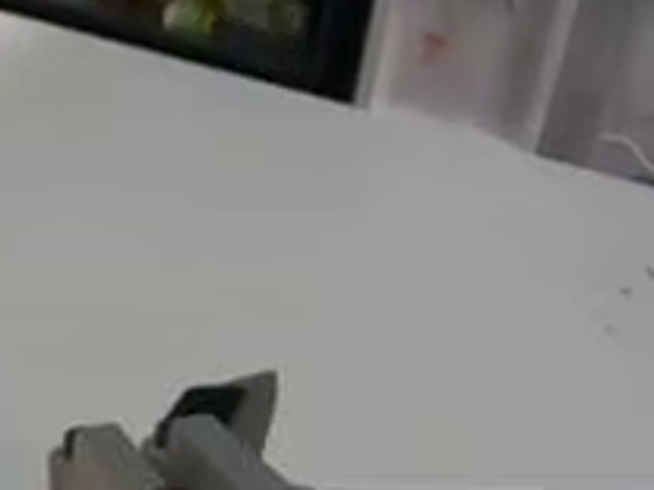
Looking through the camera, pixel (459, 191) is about 0.582 metres away.
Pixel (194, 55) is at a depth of 1.793 metres.
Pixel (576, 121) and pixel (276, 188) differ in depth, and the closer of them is pixel (276, 188).
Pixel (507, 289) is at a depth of 0.497 metres.
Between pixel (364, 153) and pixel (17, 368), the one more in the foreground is pixel (17, 368).
